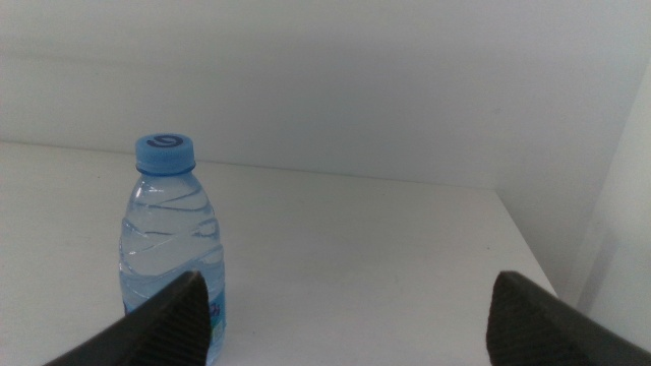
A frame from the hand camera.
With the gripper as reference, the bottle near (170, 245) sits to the left.
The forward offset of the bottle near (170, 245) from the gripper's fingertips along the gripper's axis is 143 mm.
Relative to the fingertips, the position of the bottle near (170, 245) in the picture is higher.
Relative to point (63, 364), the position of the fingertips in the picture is higher.
